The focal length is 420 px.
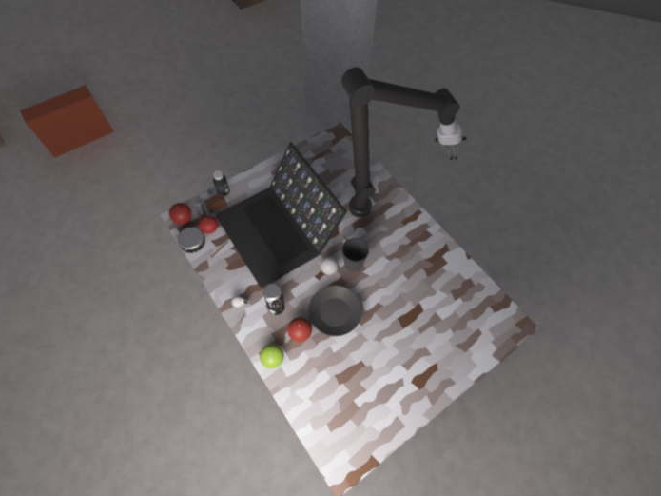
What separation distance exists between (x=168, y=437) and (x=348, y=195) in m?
1.391

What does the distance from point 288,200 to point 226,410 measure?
3.711 ft

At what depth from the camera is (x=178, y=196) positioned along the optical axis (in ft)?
8.470

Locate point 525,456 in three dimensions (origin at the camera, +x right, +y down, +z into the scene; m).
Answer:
(0.894, 0.955, 1.930)

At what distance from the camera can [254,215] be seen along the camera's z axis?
1.471m

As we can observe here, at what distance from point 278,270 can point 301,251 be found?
0.102 meters

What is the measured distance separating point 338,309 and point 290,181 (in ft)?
1.520

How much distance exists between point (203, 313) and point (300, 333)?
116.7cm

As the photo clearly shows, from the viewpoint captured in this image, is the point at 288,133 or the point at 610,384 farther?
the point at 288,133

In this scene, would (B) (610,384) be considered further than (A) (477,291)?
Yes

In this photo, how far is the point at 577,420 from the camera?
200.7 centimetres

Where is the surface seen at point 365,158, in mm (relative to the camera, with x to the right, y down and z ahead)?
(102, -259, 1226)

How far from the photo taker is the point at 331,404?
119.3 cm

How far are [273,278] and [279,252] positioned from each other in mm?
93

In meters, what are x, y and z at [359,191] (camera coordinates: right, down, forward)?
(0.095, -0.180, 1.359)

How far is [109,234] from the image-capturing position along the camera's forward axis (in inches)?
96.40

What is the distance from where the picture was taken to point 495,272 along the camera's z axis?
7.781ft

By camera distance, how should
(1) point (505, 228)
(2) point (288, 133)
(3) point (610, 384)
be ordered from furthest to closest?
(2) point (288, 133) > (1) point (505, 228) > (3) point (610, 384)

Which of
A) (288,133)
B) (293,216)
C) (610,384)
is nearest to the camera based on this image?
(293,216)

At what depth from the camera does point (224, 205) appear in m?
1.496

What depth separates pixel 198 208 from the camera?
57.79 inches

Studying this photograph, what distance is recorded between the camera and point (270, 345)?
1215 millimetres
